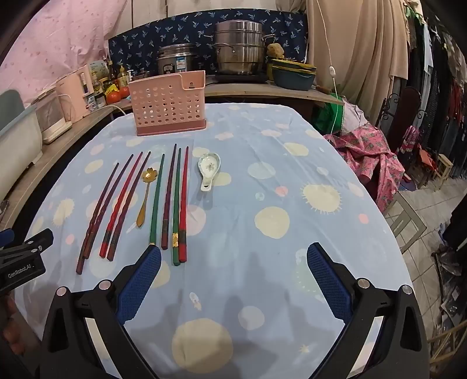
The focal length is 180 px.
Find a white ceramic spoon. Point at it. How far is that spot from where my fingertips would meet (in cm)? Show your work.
Where the fingertips would meet: at (236, 245), depth ≈ 12.9 cm
White ceramic spoon: at (209, 169), depth ≈ 29.3 cm
Forward = object depth - fingertip depth = 29.3 - 12.9 = 16.4 cm
Right of the fingertips ≈ -4.3 cm
Down from the fingertips ≈ -8.0 cm
Distance = √(forward² + right² + down²) = √(16.4² + (-4.3)² + (-8.0)²) = 18.7 cm
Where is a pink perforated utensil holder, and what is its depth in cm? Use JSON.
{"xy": [168, 102], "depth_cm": 35.8}
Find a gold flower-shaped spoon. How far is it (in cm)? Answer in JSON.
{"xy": [146, 192], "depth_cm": 25.8}
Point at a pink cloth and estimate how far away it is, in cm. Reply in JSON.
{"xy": [365, 152], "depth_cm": 72.0}
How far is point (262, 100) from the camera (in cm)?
71.7
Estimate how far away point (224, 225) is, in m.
0.22
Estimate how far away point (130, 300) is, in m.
0.07
